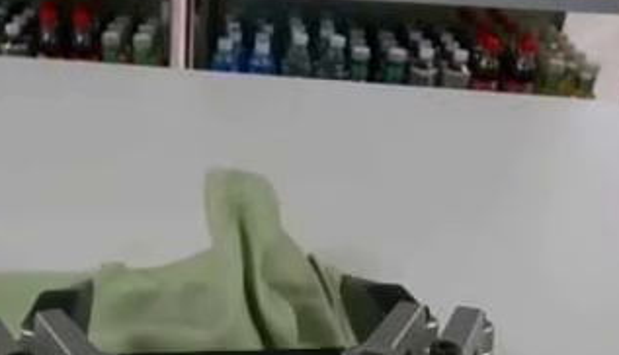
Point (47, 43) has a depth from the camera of 1.4m.
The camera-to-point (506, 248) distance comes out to 0.4m.
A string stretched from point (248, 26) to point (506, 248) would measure 1.2m.
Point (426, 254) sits 0.4m from the camera.
